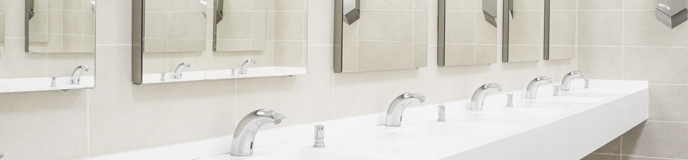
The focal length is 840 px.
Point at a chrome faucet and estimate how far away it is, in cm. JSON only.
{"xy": [252, 129], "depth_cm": 195.1}
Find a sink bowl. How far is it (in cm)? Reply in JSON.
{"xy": [450, 130], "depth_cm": 256.1}
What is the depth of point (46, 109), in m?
1.72
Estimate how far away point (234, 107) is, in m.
2.05
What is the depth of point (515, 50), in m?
3.29
